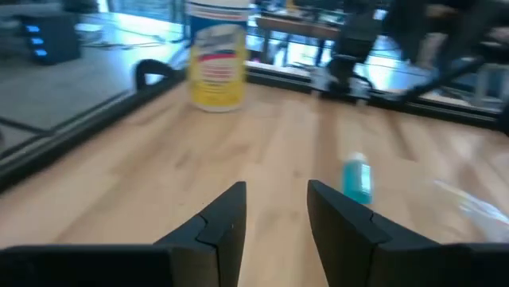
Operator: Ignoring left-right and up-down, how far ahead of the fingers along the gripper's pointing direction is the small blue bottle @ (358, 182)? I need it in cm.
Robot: 19.4 cm
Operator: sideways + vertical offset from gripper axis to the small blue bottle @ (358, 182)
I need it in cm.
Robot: Right by 11.8 cm, down by 10.0 cm
